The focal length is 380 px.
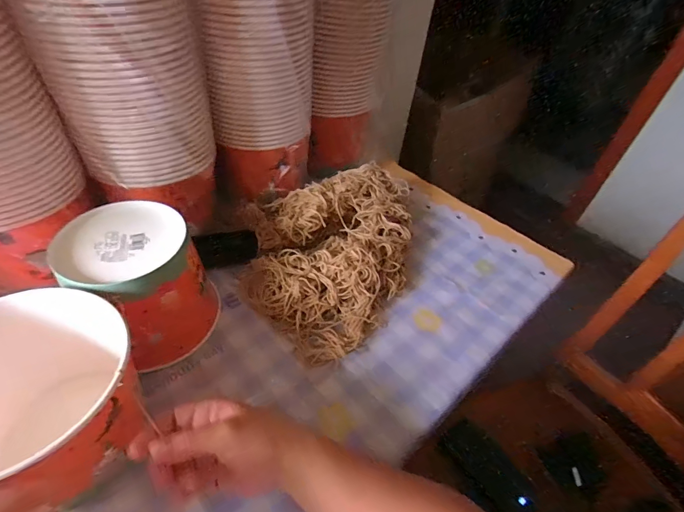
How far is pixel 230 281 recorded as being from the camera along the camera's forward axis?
1.711 feet

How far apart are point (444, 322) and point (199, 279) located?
323 mm

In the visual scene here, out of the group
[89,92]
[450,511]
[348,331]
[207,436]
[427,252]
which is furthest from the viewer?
[427,252]

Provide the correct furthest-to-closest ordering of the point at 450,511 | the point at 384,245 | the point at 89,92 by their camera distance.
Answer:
the point at 384,245, the point at 89,92, the point at 450,511

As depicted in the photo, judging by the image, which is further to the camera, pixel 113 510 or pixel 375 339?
pixel 375 339

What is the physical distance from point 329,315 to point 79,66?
376 millimetres

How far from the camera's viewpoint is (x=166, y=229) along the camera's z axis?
414 mm

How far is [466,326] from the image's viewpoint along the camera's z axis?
51.3 centimetres

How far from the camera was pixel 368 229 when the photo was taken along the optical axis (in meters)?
0.555

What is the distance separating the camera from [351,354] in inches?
18.22

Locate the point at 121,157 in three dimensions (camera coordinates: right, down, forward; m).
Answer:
(-0.250, -0.111, 0.422)

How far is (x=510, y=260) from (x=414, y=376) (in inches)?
11.24

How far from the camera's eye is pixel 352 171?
620mm

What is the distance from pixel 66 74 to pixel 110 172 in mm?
107

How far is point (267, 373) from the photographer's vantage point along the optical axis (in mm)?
426

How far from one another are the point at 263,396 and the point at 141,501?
0.136 m

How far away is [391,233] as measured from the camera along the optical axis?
578 millimetres

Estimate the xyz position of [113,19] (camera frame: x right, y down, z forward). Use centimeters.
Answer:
(-21.1, -21.9, 34.5)

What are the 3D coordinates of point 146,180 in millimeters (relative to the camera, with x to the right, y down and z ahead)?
(-231, -89, 440)

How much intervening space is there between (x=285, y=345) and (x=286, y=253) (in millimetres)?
118

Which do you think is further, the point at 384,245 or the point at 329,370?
the point at 384,245

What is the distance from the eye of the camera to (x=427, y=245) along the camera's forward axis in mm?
626

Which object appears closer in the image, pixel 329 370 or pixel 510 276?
pixel 329 370
